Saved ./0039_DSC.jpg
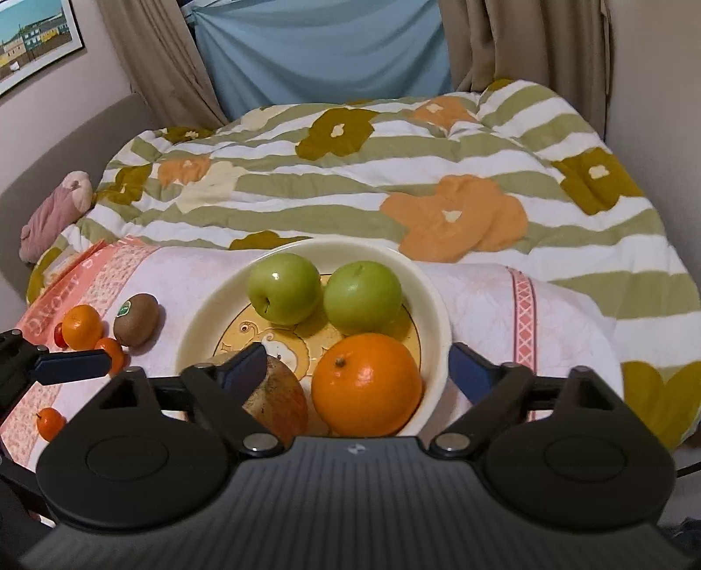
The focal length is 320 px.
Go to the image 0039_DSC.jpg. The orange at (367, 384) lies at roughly 151 millimetres from the camera.
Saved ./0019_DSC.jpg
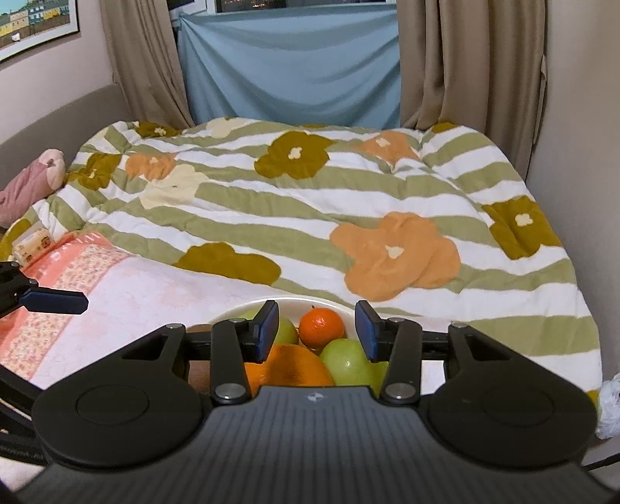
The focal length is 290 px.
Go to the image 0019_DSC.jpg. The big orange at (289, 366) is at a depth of 158 millimetres.
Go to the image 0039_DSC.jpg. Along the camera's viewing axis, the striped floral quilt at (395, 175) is 699 millimetres out.
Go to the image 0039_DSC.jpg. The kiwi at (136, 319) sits 263 millimetres from the camera.
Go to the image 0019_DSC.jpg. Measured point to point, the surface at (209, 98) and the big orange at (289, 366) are 1622 millimetres apart.
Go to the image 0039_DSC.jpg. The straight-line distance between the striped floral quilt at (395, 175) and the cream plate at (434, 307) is 547 millimetres.
